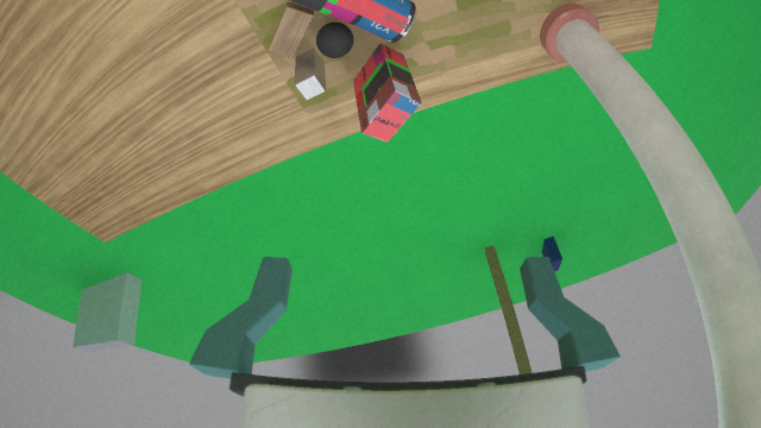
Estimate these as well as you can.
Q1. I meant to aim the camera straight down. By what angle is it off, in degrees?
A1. 57°

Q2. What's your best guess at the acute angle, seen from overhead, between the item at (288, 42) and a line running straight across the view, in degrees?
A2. 60°

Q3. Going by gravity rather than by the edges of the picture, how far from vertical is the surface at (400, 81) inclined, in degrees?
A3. 0°

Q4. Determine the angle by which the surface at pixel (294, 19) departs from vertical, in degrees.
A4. 90°

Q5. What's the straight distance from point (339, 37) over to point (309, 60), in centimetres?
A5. 5 cm

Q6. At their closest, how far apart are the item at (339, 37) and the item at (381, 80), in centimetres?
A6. 4 cm

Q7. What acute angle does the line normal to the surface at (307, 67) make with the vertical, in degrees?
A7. 90°

